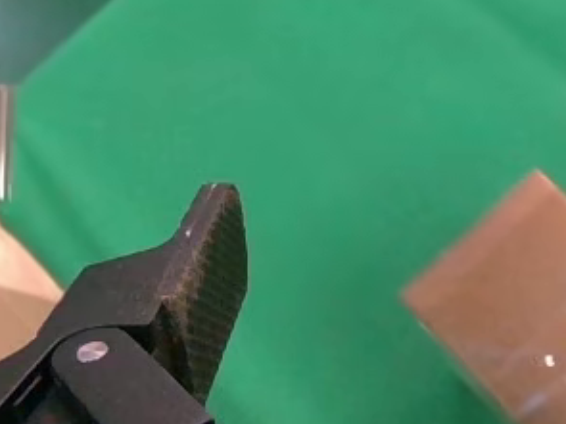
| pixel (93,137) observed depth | 51.6 centimetres |
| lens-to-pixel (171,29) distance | 51.9 centimetres |
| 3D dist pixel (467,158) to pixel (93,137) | 21.8 centimetres |
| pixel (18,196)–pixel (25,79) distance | 7.1 centimetres |
